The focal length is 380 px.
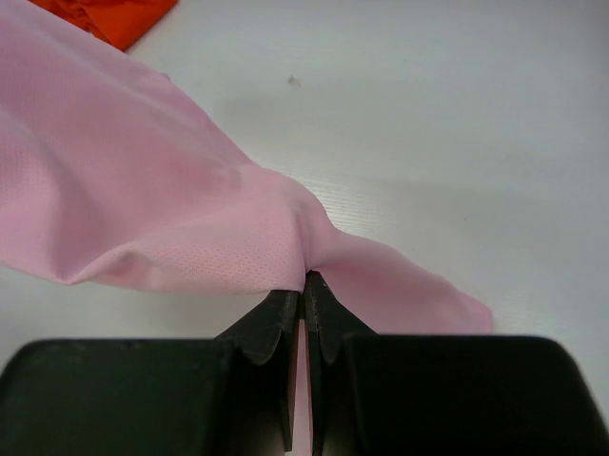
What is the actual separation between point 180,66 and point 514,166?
1.473 feet

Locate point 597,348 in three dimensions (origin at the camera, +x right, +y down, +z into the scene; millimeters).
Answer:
(266, 109, 332)

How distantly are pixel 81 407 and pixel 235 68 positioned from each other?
532mm

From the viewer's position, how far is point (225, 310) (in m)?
0.411

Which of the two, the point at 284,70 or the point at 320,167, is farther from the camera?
the point at 284,70

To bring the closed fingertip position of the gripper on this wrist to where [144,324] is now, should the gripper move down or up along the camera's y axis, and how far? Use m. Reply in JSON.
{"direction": "down", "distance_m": 0.091}

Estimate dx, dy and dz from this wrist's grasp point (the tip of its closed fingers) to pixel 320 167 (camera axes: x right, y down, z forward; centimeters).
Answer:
(2.2, -8.9, 28.8)

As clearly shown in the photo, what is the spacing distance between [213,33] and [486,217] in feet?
1.441

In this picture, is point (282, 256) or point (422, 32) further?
point (422, 32)

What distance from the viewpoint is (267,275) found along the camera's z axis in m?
0.128

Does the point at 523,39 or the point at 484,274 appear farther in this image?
the point at 523,39

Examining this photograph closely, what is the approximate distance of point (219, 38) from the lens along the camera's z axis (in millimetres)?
527

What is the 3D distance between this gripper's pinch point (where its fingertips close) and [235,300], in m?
0.281

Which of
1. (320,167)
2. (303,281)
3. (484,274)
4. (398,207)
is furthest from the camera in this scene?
(320,167)

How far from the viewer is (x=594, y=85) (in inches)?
15.80

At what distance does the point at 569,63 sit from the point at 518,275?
9.95 inches

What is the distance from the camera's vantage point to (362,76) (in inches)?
18.19

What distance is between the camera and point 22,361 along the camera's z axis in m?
0.033

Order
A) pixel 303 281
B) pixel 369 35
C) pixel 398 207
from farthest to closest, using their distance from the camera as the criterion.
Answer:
pixel 369 35
pixel 398 207
pixel 303 281

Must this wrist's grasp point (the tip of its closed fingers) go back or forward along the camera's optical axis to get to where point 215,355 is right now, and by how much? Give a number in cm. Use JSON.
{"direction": "back", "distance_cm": 10.9}

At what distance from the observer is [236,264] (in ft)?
0.434

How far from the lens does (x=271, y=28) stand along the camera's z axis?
1.685ft

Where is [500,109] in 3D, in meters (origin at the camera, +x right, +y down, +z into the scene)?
(0.222, -0.131, 0.415)

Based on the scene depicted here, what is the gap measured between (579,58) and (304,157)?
12.78 inches

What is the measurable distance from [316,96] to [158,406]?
1.546ft

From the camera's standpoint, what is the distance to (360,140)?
1.435 ft

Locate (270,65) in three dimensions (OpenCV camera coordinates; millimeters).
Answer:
(-40, -215, 495)
